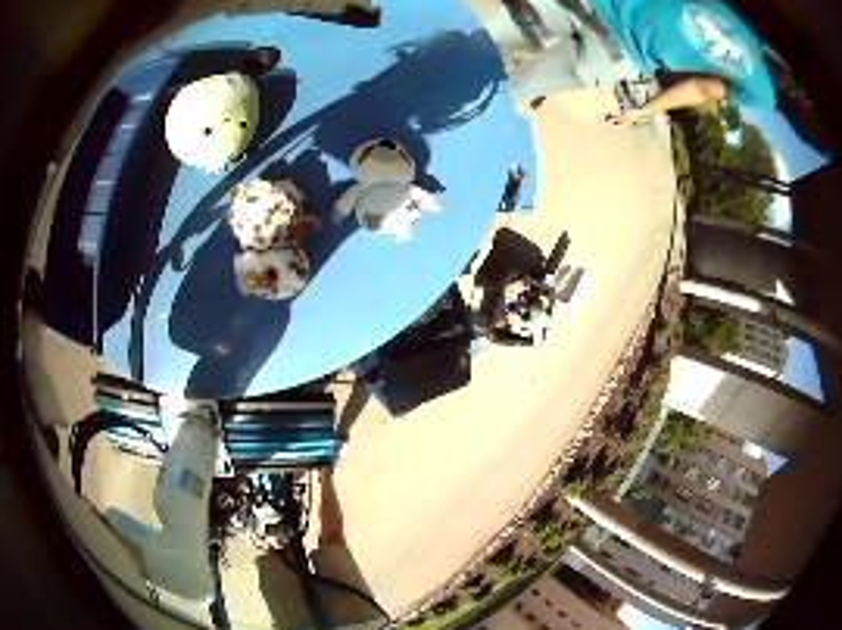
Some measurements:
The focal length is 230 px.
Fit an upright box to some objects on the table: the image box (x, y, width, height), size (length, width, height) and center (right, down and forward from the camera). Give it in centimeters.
1. white plush toy: [334, 137, 109, 103], [13.8, 11.8, 7.2], [-5.5, -17.8, 32.2] cm

